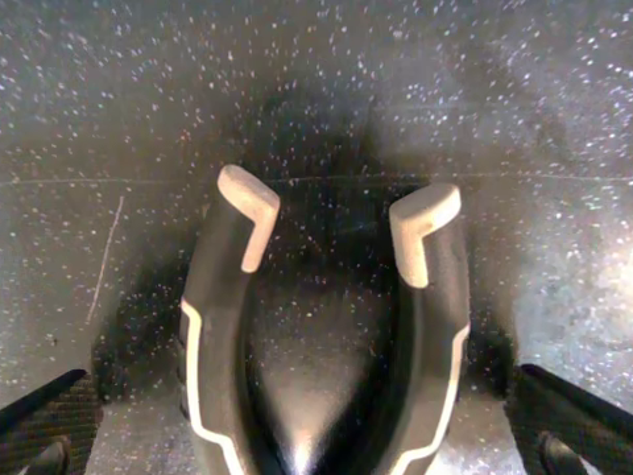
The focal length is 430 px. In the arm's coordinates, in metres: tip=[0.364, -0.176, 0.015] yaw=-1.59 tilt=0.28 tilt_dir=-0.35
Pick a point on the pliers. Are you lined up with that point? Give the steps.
Pliers: at (220, 329)
Spot straight below the gripper: (293, 392)
Gap right in the picture ≈ -0.014 m
Gap up in the picture ≈ 0.021 m
Picture right, in the arm's axes = (cos(yaw), sin(yaw)) = (cos(-1.59), sin(-1.59)) = (-0.019, -1.000)
Picture up, in the arm's axes = (-sin(yaw), cos(yaw)) = (1.000, -0.019)
Move = gap right * picture right + gap up * picture up = -0.014 * (-0.019, -1.000) + 0.021 * (1.000, -0.019) = (0.021, 0.014) m
Target = tip + move = (0.364, -0.176) + (0.021, 0.014) = (0.385, -0.162) m
Distance to move = sqrt(0.021^2 + 0.014^2) = 0.025 m
Lined up (within 0.02 m)? 0.025 >= 0.02, so no
